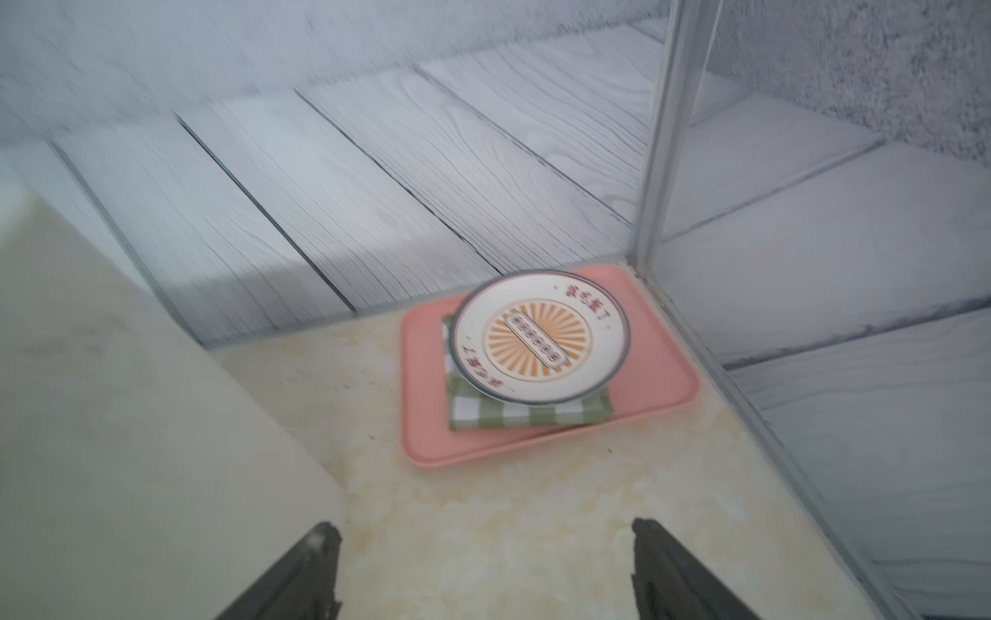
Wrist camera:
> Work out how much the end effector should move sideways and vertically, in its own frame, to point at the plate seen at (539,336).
right 48 mm; down 95 mm
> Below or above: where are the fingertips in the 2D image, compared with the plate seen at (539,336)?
below
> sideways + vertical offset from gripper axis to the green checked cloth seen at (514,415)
right 17 mm; down 128 mm
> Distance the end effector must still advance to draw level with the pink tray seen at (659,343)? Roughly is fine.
272 mm
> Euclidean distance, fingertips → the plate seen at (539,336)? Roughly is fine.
294 mm
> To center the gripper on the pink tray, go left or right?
right
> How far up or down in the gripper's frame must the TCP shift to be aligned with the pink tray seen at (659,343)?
down 102 mm
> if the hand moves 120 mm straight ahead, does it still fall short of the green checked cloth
yep
